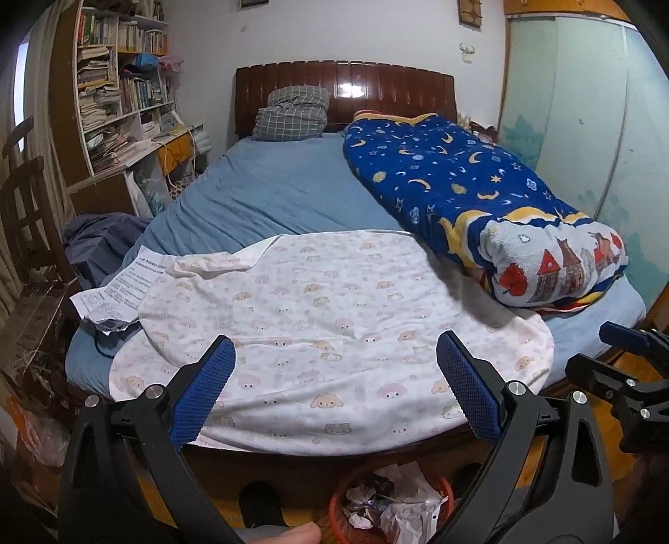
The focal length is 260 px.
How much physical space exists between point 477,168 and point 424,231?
431 mm

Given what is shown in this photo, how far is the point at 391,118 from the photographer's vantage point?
4.928 ft

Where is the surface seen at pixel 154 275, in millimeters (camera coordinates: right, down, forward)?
(-437, 11, 521)

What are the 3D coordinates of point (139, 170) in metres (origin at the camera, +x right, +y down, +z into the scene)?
(-1.098, -0.569, 1.066)

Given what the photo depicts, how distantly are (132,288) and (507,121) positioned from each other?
2905 mm

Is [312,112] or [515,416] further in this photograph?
[312,112]

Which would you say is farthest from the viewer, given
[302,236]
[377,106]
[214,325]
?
[377,106]

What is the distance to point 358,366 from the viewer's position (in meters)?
0.34

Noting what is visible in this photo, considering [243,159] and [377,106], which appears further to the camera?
[377,106]

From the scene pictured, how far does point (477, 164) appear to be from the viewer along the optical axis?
79.9 centimetres

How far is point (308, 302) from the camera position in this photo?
1.579 ft

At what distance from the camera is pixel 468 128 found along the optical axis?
184.0 centimetres

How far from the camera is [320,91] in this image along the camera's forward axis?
1.51 metres

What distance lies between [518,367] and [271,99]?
77.81 inches

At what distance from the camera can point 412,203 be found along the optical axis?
26.64 inches

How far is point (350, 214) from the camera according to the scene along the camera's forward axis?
76.4cm

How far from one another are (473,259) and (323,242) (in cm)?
35.6

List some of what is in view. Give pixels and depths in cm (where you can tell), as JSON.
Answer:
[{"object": "glossy headboard", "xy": [345, 90], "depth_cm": 162.2}, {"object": "folded quilt", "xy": [481, 197], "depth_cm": 66.7}, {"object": "window", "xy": [20, 96]}]
